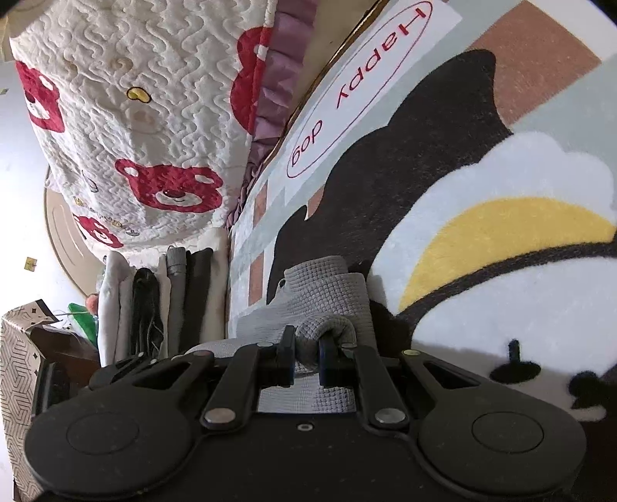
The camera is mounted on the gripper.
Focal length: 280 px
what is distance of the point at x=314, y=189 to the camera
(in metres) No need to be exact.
The point at x=314, y=189 sits about 0.28 meters away.
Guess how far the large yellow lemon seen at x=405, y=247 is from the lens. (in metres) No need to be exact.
This image doesn't seem to have a large yellow lemon in it.
